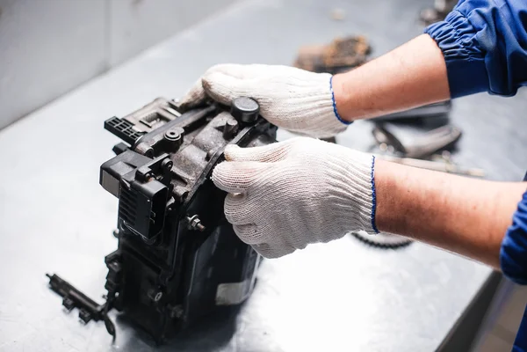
Query: Let me know the depth of the white knitted glove seen at <275, 96>.
[A] 106.2 cm
[B] 153.7 cm
Result: A
Query: I'd like the distance from the camera to the black transmission casing.
[A] 182.7 cm
[B] 93.5 cm
Result: B
Query: From this vantage point, how far off is the blue sleeve cuff seen at <460, 55>?
[A] 48.9 cm
[B] 225.7 cm
[C] 22.8 cm
[D] 105.1 cm
Result: D
